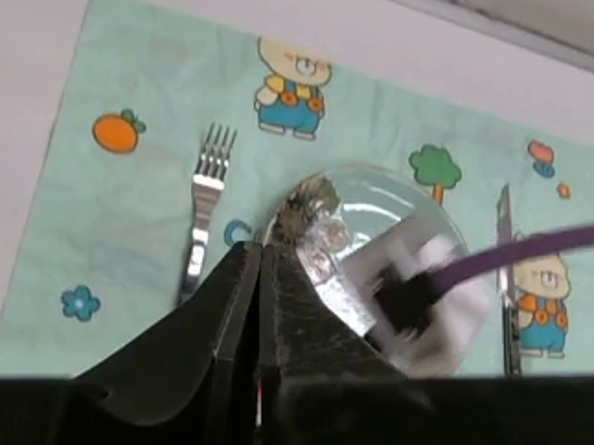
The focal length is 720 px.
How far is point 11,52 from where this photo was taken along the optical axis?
547 mm

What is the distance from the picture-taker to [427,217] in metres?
0.64

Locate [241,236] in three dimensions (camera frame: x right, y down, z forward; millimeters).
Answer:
(-44, 10, 578)

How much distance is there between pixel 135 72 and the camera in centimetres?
58.2

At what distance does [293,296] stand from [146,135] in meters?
0.48

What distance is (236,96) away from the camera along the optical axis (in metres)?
0.61

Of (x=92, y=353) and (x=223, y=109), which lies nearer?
(x=92, y=353)

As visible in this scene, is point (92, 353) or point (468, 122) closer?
point (92, 353)

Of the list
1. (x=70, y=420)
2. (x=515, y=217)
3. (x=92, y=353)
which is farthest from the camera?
(x=515, y=217)

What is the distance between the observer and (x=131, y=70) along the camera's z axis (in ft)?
1.91

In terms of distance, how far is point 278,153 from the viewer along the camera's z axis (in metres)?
0.61

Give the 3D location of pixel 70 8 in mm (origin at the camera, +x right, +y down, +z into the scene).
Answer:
(-186, -176, 577)

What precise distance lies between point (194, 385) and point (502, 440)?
0.05m

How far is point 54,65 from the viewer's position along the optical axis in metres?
0.56

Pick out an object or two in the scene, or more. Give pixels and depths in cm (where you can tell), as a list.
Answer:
- clear glass plate (379, 212)
- fork (208, 208): 57.3 cm
- knife (506, 276)

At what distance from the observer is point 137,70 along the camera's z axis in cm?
58.3

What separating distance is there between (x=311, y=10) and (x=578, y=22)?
1.027 feet

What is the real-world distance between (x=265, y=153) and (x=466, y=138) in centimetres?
20.9
